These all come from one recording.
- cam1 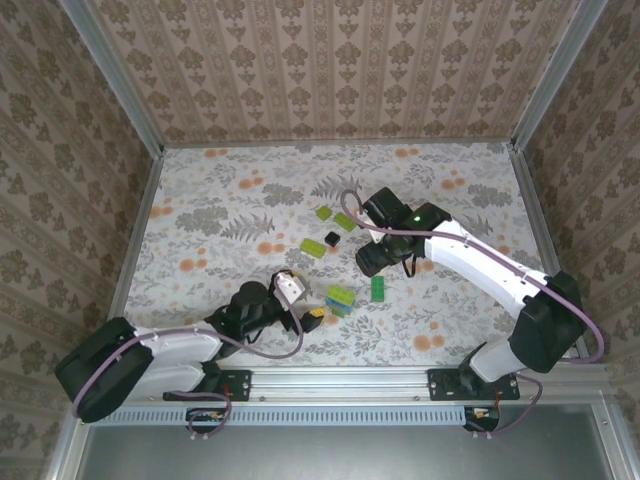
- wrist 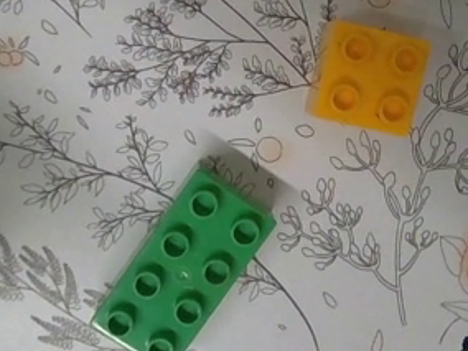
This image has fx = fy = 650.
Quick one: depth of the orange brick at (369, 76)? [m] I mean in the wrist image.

~0.204 m

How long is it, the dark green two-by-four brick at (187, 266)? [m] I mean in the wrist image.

~0.063 m

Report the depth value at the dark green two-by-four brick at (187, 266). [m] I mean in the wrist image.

~0.210 m

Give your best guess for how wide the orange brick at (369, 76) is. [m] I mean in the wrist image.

~0.033 m

